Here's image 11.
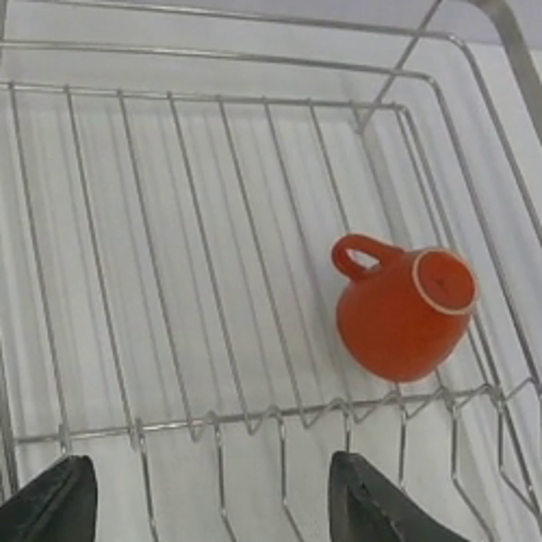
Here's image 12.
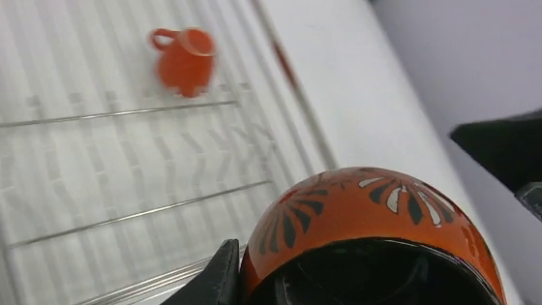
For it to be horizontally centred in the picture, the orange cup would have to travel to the right.
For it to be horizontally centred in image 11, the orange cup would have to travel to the left.
